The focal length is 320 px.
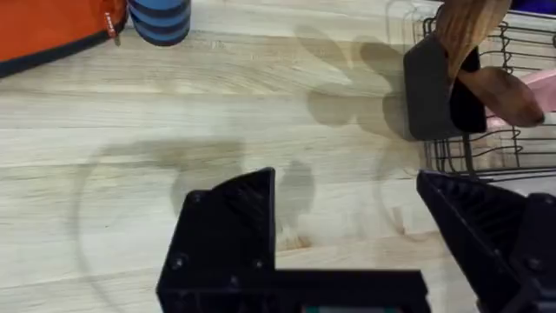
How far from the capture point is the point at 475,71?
387 mm

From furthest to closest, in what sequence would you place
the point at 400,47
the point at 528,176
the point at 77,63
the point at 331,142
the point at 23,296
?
1. the point at 528,176
2. the point at 400,47
3. the point at 331,142
4. the point at 77,63
5. the point at 23,296

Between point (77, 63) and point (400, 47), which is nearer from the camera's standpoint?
point (77, 63)

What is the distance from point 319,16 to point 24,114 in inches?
17.13

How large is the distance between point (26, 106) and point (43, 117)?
22mm

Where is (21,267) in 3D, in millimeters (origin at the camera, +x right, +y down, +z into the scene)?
(-295, 125, 367)

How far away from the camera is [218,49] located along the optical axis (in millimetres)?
460

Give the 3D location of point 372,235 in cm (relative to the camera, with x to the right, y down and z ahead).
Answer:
(15.2, 11.8, 49.6)

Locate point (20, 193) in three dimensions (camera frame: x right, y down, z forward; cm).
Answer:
(-30.2, 4.0, 37.4)

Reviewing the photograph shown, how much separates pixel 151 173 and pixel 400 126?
39.7 cm

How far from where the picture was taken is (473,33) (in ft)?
1.17

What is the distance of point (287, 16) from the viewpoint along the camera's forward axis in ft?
1.63

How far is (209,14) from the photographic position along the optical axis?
463 millimetres

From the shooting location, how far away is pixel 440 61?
16.36 inches

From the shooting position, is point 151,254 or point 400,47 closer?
point 151,254

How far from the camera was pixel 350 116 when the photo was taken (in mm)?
508

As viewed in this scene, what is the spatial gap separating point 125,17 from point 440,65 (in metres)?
0.43

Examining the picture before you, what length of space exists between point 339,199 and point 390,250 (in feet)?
0.39

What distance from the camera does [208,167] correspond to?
0.44 meters

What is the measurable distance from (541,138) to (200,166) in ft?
2.14

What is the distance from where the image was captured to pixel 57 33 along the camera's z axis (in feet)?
1.29

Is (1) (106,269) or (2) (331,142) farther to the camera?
(2) (331,142)

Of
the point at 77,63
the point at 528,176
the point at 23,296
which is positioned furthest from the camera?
the point at 528,176
